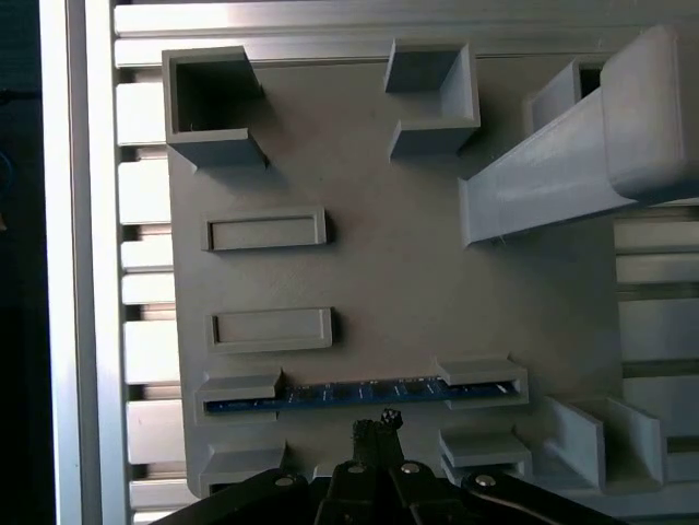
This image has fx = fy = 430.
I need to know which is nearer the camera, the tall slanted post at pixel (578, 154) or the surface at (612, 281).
Comparing the tall slanted post at pixel (578, 154) and the surface at (612, 281), the smaller distance from the camera belongs to the tall slanted post at pixel (578, 154).
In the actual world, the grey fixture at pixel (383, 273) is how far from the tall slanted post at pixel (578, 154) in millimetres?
Straight-line distance, the grey fixture at pixel (383, 273) to the tall slanted post at pixel (578, 154): 112 mm.
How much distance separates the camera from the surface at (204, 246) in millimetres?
Relative to the camera, the surface at (204, 246) sits at a depth of 198 mm.
